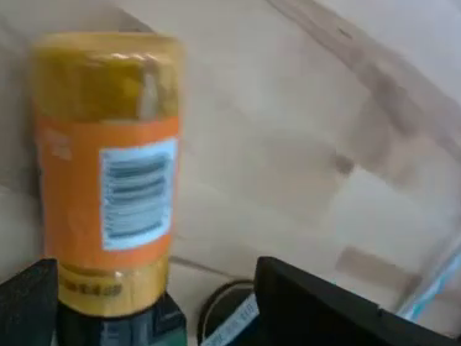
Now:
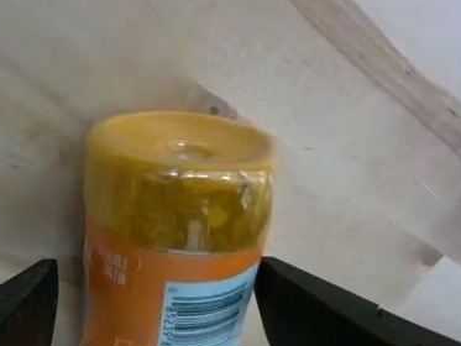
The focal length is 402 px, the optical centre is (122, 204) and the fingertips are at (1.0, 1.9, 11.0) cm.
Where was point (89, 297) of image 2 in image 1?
[44, 183]
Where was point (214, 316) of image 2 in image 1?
[145, 180]
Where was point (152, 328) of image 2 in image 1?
[95, 195]
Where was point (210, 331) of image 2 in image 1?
[145, 194]
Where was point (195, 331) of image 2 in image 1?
[132, 194]
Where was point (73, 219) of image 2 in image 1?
[26, 135]
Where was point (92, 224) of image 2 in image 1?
[39, 116]
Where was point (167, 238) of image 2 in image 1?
[97, 111]
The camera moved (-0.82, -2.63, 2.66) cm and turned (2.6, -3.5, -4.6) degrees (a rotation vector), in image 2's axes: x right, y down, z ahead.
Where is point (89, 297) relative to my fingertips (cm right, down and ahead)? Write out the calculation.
In image 1: (44, 183)
Lens distortion: small
Corrected for the turn = (44, 183) rotated by (-2.6, 3.5, 4.6) degrees = (70, 196)
Shift in y = 196 − 297 = -101 px
Pixels from centre = 196 − 204 = -8 px
Depth = (focal length × move down − pixels from centre × move ahead) / shift = (402 × (-2.63) − (-8) × 2.66) / (-101) = (-1057.26 − (-21.28)) / (-101) = -1035.98 / (-101) = 10.3 cm
Right of the camera = (x − centre x) × depth / focal length = (89 − 122) × 10.3 / 402 = -0.8 cm
Down from the camera = (y − centre y) × depth / focal length = (297 − 204) × 10.3 / 402 = 2.4 cm
Offset = (right, down, depth) − fingertips = (-0.8, 2.4, 10.3) − (1.0, 1.9, 11.0) = (-1.8, 0.5, -0.7) cm
Between the fingers? yes
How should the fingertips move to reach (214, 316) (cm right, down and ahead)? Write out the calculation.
In image 1: (145, 180)
Lens distortion: small
Corrected for the turn = (145, 180) rotated by (-2.6, 3.5, 4.6) degrees = (171, 201)
Shift in y = 201 − 316 = -115 px
Pixels from centre = 201 − 204 = -3 px
Depth = (focal length × move down − pixels from centre × move ahead) / shift = (402 × (-2.63) − (-3) × 2.66) / (-115) = (-1057.26 − (-7.98)) / (-115) = -1049.28 / (-115) = 9.1 cm
Right of the camera = (x − centre x) × depth / focal length = (214 − 122) × 9.1 / 402 = 2.1 cm
Down from the camera = (y − centre y) × depth / focal length = (316 − 204) × 9.1 / 402 = 2.5 cm
Offset = (right, down, depth) − fingertips = (2.1, 2.5, 9.1) − (1.0, 1.9, 11.0) = (1.1, 0.6, -1.9) cm
Between the fingers? yes
